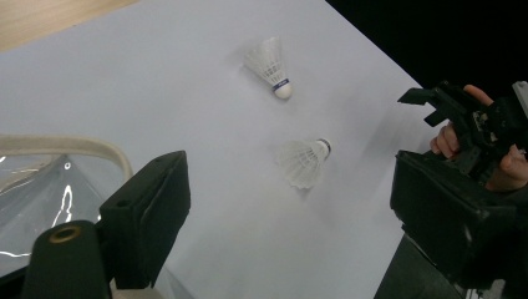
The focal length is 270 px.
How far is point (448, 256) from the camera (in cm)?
7.0
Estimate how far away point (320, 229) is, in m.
0.337
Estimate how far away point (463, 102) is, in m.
0.345
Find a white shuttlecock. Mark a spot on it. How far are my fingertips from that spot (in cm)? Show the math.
Where the fingertips would meet: at (287, 167), depth ~ 11.4 cm
White shuttlecock: at (301, 157), depth ~ 36.8 cm
Ahead = object depth - fingertip depth = 36.8 - 11.4 = 25.4 cm
Right of the fingertips ~ 4.1 cm
Down from the fingertips ~ 0.3 cm
Straight-line distance = sqrt(ahead**2 + right**2 + down**2) = sqrt(25.4**2 + 4.1**2 + 0.3**2) = 25.7 cm
